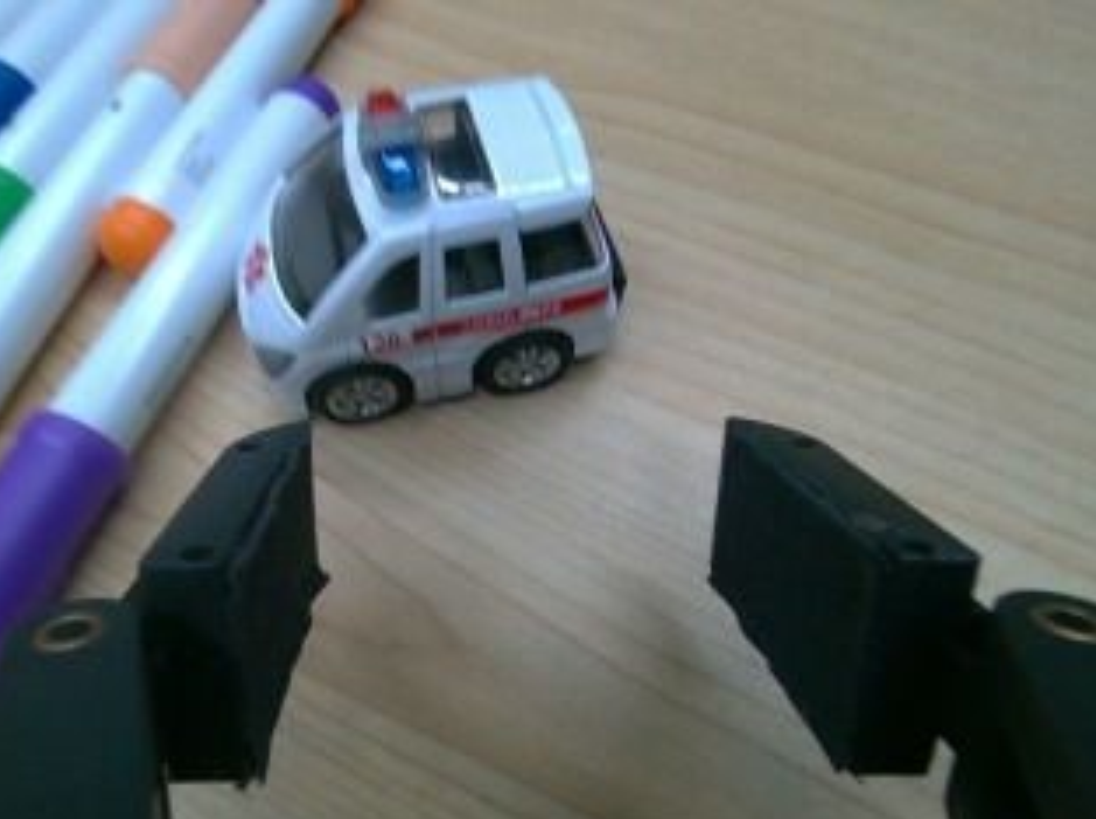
Would a 0.03 m slot accommodate the car widthwise?
A: No
B: Yes
Answer: A
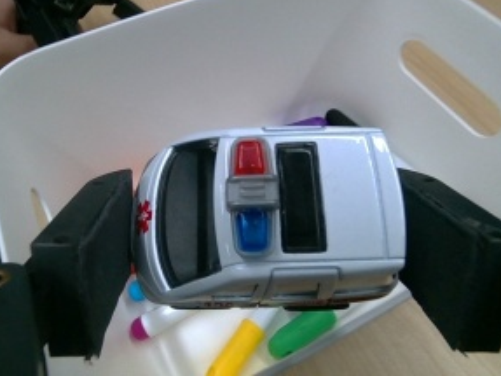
Would a 0.025 m slot accommodate the white toy ambulance widthwise?
A: No
B: Yes
Answer: A
